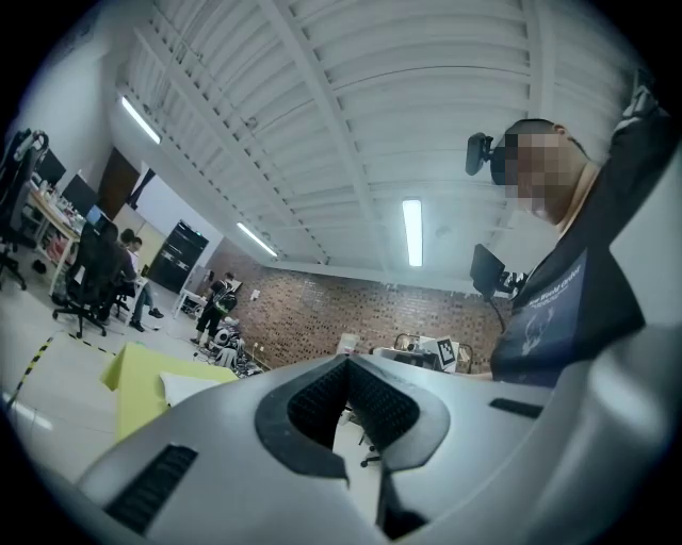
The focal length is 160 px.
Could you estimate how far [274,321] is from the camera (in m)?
3.659

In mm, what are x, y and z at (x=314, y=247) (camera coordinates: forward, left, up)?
(3597, 671, 642)

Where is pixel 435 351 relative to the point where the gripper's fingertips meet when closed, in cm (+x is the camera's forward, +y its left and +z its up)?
(18.8, -18.4, -10.8)

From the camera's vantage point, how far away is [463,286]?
2510mm

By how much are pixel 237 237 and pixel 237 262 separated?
8.044 feet

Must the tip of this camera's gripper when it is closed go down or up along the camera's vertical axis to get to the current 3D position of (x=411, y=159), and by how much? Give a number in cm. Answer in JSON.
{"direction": "up", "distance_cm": 128.4}

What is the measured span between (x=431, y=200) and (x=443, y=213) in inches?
10.32

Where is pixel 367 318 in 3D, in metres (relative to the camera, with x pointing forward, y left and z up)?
(2.904, -0.416, -0.797)

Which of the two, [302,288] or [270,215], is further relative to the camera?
[302,288]

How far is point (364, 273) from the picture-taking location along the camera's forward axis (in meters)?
3.408

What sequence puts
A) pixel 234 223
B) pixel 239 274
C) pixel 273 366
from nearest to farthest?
pixel 273 366, pixel 234 223, pixel 239 274

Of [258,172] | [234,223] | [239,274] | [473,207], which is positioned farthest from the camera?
[239,274]

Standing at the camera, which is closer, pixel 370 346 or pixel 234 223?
pixel 370 346

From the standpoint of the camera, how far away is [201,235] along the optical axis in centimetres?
679.9

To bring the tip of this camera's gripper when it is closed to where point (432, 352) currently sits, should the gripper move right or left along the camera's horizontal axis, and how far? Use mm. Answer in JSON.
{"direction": "right", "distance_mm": 174}

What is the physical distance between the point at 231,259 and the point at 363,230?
6.339 metres

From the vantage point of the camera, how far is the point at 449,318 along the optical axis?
2.361m

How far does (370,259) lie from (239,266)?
5.115 meters

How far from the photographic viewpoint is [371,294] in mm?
3119

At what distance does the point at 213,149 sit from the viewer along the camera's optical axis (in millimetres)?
1816

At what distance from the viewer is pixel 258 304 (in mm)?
4157

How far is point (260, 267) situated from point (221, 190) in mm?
2754

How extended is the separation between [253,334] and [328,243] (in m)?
3.022

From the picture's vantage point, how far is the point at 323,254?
12.706 ft

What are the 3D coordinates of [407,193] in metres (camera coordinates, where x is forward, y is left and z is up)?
(1.798, -0.780, 1.024)

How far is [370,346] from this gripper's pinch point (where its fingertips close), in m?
2.810

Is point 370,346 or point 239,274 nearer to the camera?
point 370,346
